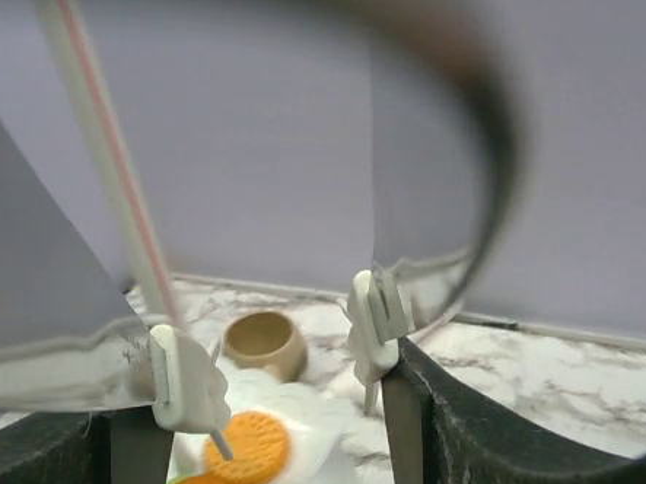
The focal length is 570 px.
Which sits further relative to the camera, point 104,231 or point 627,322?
point 104,231

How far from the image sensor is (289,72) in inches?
27.76

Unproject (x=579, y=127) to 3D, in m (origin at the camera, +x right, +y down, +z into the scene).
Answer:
(0.269, -0.119, 0.609)

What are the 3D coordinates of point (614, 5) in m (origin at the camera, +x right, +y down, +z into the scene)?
(0.269, -0.219, 0.542)

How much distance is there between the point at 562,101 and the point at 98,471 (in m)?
0.615

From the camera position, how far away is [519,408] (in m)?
0.633

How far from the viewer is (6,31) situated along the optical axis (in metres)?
0.749

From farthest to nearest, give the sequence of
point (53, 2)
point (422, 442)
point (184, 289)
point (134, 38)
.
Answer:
point (184, 289), point (134, 38), point (53, 2), point (422, 442)

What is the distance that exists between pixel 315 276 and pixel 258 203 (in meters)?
0.140

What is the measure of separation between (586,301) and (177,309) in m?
0.513

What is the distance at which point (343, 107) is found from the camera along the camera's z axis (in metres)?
0.702

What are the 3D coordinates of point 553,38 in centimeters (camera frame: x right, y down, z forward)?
(22.6, -20.0, 57.5)

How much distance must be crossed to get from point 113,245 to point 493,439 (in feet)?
3.134

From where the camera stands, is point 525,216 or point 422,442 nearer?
point 422,442

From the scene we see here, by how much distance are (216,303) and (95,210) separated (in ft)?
0.833

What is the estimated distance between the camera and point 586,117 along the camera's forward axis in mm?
601

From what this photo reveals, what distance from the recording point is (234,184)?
83.2cm

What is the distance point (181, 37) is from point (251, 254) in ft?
1.078

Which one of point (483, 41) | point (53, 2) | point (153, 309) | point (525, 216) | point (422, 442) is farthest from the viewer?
point (525, 216)

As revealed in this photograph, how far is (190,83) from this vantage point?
2.520ft

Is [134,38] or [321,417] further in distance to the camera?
[134,38]

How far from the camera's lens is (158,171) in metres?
0.874

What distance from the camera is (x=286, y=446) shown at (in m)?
0.309
